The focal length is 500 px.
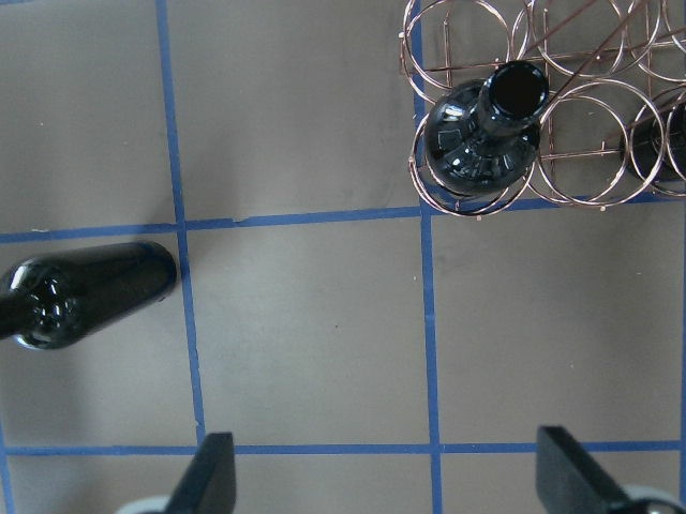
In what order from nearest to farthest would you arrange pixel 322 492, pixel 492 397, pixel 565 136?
1. pixel 565 136
2. pixel 492 397
3. pixel 322 492

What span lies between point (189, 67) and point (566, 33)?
1.159 ft

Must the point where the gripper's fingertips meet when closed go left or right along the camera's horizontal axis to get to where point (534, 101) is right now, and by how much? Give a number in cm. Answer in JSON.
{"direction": "right", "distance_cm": 6.9}

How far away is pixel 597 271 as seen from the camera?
0.462 m

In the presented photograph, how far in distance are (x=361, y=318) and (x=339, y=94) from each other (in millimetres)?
218

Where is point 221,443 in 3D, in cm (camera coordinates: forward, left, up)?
(13.5, 3.5, -5.2)

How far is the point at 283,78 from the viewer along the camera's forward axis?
474mm

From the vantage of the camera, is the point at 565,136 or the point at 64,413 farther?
the point at 64,413

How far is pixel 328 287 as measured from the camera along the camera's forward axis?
49.3cm

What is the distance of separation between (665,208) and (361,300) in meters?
0.292

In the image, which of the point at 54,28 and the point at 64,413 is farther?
the point at 64,413

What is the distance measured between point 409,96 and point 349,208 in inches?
4.66

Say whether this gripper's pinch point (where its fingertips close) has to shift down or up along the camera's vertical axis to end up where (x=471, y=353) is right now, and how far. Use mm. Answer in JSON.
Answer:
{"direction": "down", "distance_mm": 38}

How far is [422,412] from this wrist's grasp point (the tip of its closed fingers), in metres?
0.357

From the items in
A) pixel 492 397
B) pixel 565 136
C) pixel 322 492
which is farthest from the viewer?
pixel 322 492

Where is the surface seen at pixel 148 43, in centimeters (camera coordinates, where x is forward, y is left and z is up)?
(48.4, 19.7, 20.7)

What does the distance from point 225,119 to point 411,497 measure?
1.395 ft

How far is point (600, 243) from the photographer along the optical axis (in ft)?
1.507

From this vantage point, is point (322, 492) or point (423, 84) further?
point (322, 492)

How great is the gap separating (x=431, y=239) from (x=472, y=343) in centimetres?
10.9

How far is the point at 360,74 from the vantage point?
1.529ft

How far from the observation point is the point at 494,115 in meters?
0.221

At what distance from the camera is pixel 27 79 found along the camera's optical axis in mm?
502

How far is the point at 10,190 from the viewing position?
51.9cm

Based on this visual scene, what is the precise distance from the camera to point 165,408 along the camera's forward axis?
0.527m

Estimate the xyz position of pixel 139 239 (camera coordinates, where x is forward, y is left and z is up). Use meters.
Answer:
(0.510, 0.216, 0.015)

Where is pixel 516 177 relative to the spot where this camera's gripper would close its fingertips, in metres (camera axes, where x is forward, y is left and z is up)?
(0.145, -0.092, 0.107)
